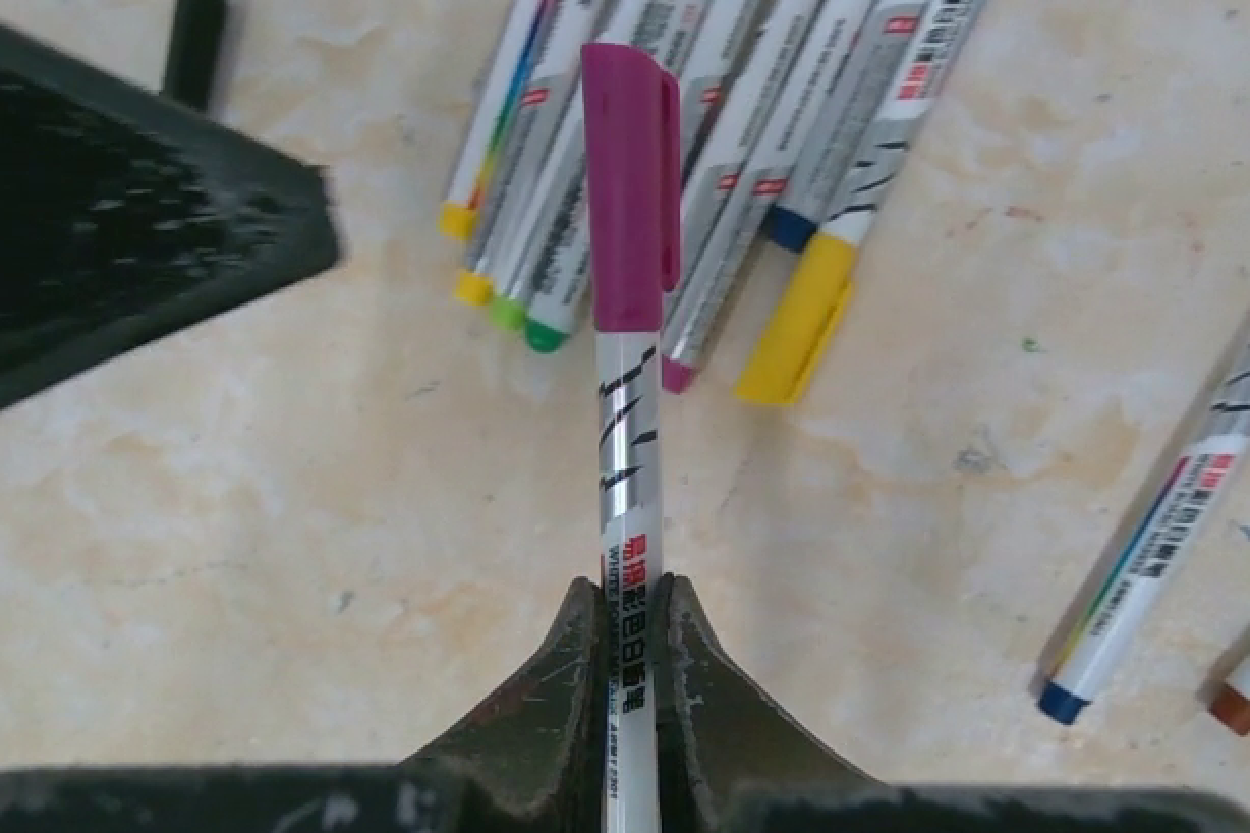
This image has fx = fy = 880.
<question>Tell me the distance between the yellow cap at (774, 377) and the pen at (1206, 463). Use a full sentence.</question>
<answer>A straight line from the yellow cap at (774, 377) to the pen at (1206, 463) would be 9.3 cm long.</answer>
<question>Range to the magenta cap at (630, 86)? Use a full sentence.</question>
<answer>The depth of the magenta cap at (630, 86) is 12.7 cm.</answer>
<question>need width of the magenta cap at (630, 86)
Use a full sentence.</question>
<answer>The estimated width of the magenta cap at (630, 86) is 1.4 cm.</answer>
<question>What depth does the camera see the pen at (1206, 463) at? Use a full sentence.</question>
<answer>From the look of it, the pen at (1206, 463) is 18.3 cm from the camera.</answer>
<question>The magenta cap at (630, 86), length end to end? Use a full sentence.</question>
<answer>Measured end to end, the magenta cap at (630, 86) is approximately 4.1 cm.</answer>
